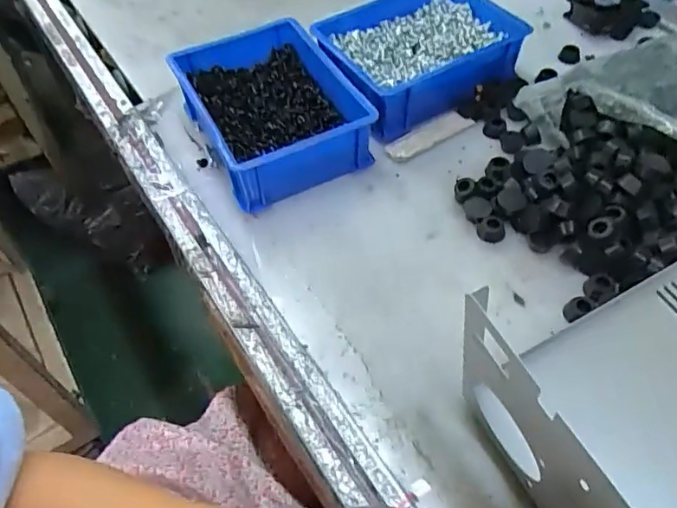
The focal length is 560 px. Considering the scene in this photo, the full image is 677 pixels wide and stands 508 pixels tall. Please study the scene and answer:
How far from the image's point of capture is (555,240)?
0.489 metres

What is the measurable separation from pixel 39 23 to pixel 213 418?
0.546m

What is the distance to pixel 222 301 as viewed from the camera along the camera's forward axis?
0.474m

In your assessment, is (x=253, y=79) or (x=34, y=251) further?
(x=34, y=251)

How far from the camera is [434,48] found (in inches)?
25.12

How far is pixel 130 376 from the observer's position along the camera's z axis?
4.195 ft

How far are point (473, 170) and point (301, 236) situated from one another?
0.187 meters

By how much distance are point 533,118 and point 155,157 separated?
39.3 cm

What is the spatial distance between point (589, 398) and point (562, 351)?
0.036m

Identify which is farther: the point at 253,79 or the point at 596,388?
the point at 253,79

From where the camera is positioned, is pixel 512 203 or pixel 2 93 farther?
pixel 2 93

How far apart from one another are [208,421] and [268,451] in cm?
6.7

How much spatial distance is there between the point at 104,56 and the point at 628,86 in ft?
1.928

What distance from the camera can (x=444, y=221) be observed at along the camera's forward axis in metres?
0.528

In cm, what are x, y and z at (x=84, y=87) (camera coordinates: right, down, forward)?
(-28.7, -18.8, 64.2)

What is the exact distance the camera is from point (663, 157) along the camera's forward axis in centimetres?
49.2

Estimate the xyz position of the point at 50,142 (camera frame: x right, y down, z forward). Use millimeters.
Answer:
(-632, -245, 1247)

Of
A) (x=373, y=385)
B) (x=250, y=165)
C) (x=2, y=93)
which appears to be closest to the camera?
(x=373, y=385)

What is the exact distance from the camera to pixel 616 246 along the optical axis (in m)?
0.465

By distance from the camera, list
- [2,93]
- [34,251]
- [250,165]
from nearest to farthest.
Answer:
1. [250,165]
2. [2,93]
3. [34,251]

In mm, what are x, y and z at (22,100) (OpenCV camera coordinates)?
(-630, -305, 1133)

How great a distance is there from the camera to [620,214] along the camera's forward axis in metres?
0.473

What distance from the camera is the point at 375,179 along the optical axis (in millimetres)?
559
